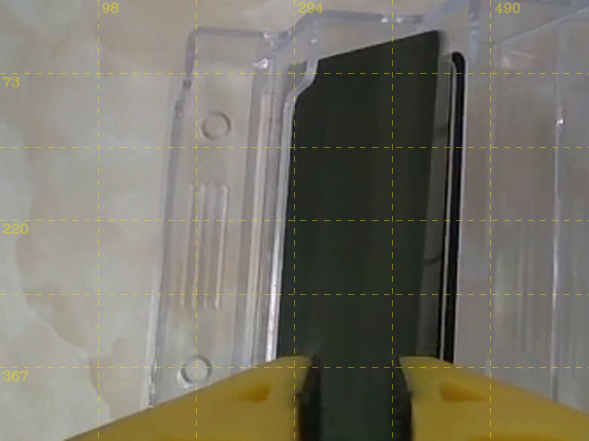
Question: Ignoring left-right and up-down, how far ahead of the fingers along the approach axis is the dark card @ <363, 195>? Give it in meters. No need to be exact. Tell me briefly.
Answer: 0.04 m more.

